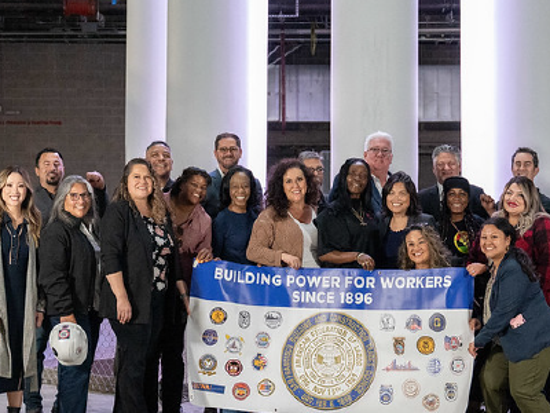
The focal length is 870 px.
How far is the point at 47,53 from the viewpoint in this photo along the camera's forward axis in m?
21.2

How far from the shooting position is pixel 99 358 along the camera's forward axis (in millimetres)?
7545

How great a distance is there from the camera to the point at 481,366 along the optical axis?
5406 mm

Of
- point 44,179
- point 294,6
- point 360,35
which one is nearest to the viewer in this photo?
point 44,179

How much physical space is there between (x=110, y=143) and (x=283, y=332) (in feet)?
52.9

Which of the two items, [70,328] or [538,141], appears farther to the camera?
[538,141]

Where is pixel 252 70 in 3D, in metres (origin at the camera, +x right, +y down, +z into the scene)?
(-0.22, -1.32, 8.51)

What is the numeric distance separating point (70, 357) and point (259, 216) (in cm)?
140

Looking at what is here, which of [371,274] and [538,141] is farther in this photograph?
[538,141]

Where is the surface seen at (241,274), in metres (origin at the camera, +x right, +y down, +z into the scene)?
(-0.21, 0.43, 5.55)

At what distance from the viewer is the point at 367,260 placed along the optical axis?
5335 mm

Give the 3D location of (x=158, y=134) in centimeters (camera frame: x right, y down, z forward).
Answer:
(-145, -90, 1101)

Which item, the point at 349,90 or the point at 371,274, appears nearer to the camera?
the point at 371,274

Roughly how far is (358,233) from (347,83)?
230 cm

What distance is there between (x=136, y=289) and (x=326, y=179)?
14.6m

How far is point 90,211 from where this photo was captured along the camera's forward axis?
18.2 feet

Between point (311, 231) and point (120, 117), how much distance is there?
16.1m

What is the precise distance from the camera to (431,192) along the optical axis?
20.4 ft

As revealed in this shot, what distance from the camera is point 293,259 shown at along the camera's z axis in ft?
17.8

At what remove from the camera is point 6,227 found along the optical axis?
5.46 metres

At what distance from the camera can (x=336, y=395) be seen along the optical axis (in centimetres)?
548

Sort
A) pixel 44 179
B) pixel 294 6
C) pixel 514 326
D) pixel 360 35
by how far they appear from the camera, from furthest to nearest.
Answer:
pixel 294 6 > pixel 360 35 > pixel 44 179 > pixel 514 326

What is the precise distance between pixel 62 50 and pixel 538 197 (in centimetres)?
1758
